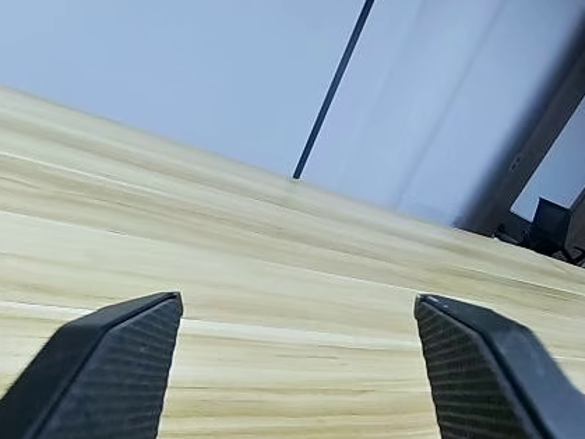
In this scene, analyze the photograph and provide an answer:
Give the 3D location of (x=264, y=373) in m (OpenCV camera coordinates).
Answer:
(-0.021, 0.116, 0.305)

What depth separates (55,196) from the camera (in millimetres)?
423

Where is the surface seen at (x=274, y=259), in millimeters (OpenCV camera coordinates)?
(-21, 47, 493)

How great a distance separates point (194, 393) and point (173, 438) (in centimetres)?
3.8

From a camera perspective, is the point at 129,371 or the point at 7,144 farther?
the point at 7,144

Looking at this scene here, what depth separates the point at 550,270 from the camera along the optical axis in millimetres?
1153

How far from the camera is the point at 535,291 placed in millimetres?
869

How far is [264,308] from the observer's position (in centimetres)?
39.0

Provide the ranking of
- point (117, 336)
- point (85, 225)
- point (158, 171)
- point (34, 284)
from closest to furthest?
point (117, 336) < point (34, 284) < point (85, 225) < point (158, 171)

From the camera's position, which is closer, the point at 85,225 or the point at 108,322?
the point at 108,322

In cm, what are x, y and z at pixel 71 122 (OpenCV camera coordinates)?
(-30.3, -13.0, 62.5)

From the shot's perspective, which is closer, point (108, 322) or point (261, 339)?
point (108, 322)

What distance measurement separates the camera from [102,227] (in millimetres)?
408

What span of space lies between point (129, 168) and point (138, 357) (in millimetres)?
527

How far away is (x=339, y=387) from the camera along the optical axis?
12.77 inches

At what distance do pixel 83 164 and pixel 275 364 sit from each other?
349 mm

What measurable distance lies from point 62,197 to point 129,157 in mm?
181

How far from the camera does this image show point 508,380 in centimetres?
5.8

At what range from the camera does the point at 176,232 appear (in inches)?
18.08

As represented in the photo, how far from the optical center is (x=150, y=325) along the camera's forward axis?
0.084 meters

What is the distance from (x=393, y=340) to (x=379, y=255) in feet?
0.801

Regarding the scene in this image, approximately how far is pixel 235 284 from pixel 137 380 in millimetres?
333

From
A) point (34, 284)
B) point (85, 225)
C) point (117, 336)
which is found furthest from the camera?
point (85, 225)
